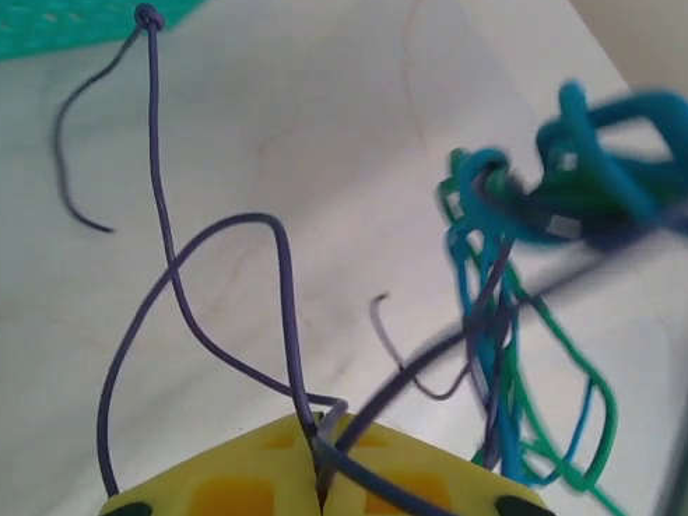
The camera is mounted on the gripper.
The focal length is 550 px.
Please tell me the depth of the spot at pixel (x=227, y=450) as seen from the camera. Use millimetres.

78

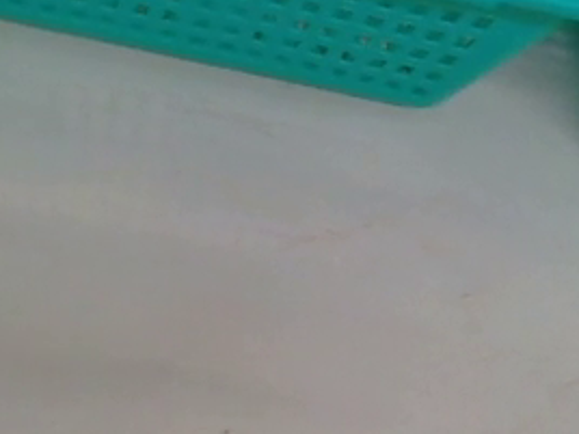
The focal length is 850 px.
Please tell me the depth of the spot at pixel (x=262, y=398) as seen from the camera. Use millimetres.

266

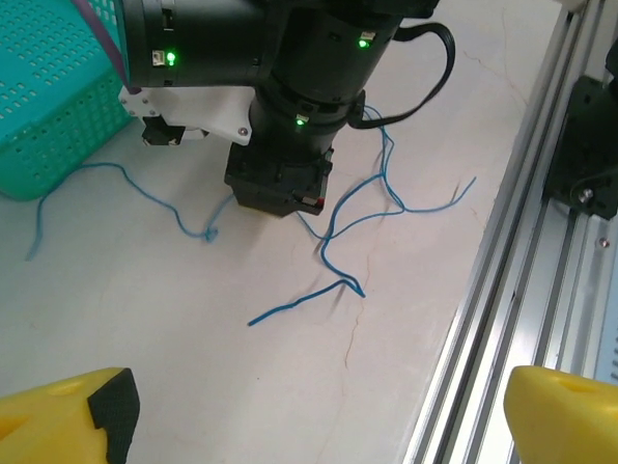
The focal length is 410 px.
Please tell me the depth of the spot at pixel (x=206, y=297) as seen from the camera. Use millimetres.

316

